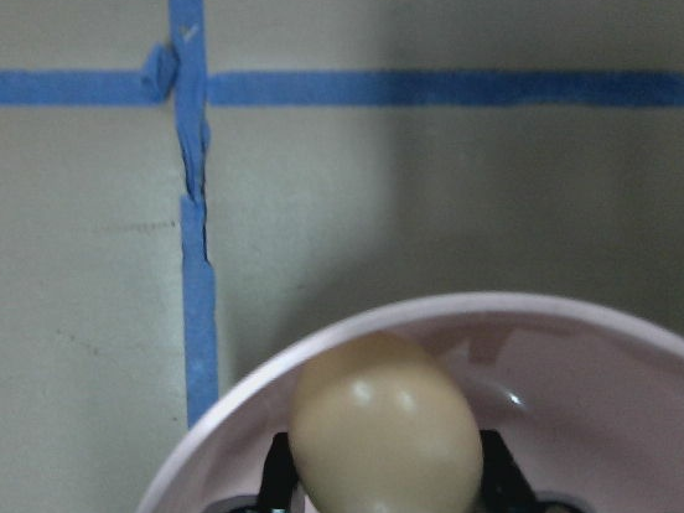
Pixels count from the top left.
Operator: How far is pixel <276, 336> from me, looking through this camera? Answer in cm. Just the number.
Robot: 17.6
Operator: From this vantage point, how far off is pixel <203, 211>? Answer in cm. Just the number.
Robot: 17.0
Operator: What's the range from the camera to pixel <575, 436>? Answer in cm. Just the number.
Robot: 16.2
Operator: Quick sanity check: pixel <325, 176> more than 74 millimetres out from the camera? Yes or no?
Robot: yes
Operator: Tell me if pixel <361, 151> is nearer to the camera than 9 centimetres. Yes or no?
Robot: no
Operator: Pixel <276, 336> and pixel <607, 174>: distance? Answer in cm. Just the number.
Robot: 11.1
